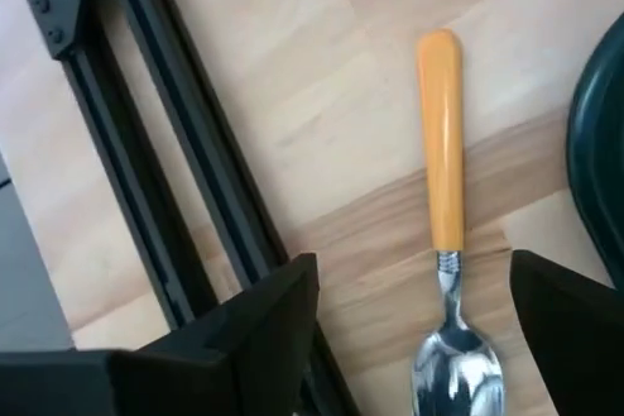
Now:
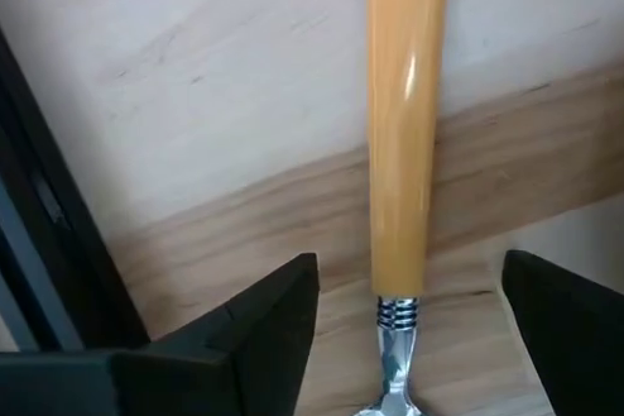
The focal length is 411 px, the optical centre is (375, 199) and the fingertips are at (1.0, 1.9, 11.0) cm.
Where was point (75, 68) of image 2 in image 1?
[266, 141]
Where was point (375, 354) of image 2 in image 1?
[439, 294]
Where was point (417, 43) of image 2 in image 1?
[448, 110]
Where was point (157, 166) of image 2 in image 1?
[308, 190]
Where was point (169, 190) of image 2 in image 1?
[314, 203]
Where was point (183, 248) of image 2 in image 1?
[322, 237]
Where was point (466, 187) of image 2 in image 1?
[486, 186]
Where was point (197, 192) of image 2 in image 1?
[330, 204]
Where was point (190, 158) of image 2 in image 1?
[326, 184]
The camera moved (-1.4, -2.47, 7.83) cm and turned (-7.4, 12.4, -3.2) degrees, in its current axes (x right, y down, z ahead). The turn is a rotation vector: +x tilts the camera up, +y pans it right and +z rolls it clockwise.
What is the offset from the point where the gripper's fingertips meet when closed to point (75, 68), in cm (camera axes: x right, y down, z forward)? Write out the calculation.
In image 1: (266, 141)
Lens distortion: small
Corrected for the turn = (266, 141) rotated by (7.4, -12.4, 3.2) degrees = (164, 68)
Shift in x = 164 - 75 = 89 px
Pixels from centre = 164 - 375 = -211 px
Depth = (focal length · move right - pixels from centre · move ahead) / shift = (411 · (-1.4) - (-211) · 7.83) / 89 = (-575.4 - (-1652.13)) / 89 = 1076.73 / 89 = 12.1 cm
Right of the camera ≈ -9.0 cm
Down from the camera ≈ -3.9 cm
Offset = (right, down, depth) - fingertips = (-9.0, -3.9, 12.1) - (1.0, 1.9, 11.0) = (-10.0, -5.8, 1.1) cm
Is that point where the fingertips would close? no
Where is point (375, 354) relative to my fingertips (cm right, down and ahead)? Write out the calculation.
In image 1: (439, 294)
Lens distortion: small
Corrected for the turn = (439, 294) rotated by (7.4, -12.4, 3.2) degrees = (345, 240)
Shift in y = 240 - 354 = -114 px
Pixels from centre = 240 - 199 = 41 px
Depth = (focal length · move down - pixels from centre · move ahead) / shift = (411 · (-2.47) - 41 · 7.83) / (-114) = (-1015.17 - 321.03) / (-114) = -1336.2 / (-114) = 11.7 cm
Right of the camera = (x - centre x) · depth / focal length = (375 - 375) · 11.7 / 411 = 0.0 cm
Down from the camera = (y - centre y) · depth / focal length = (354 - 199) · 11.7 / 411 = 4.4 cm
Offset = (right, down, depth) - fingertips = (0.0, 4.4, 11.7) - (1.0, 1.9, 11.0) = (-1.0, 2.5, 0.7) cm
Is that point where the fingertips would close? no
